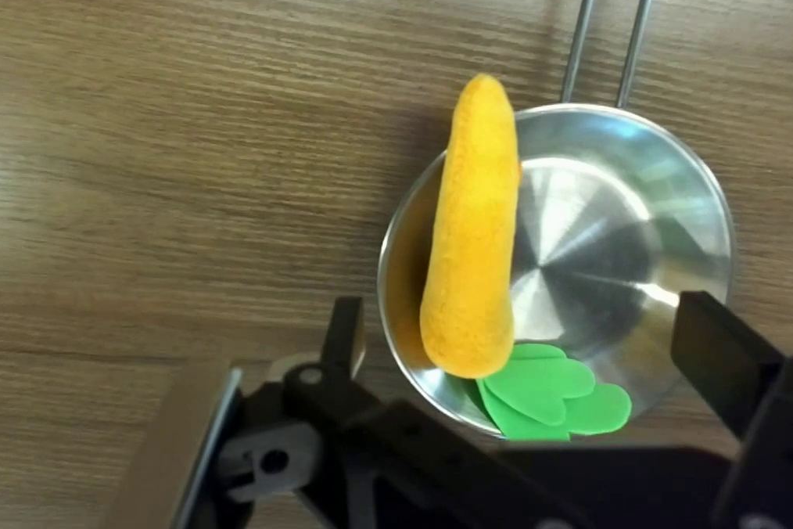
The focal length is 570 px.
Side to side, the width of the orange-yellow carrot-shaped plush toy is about 2.7 cm.
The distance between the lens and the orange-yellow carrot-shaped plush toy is 19.6 cm.
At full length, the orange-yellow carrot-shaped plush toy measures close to 10.5 cm.
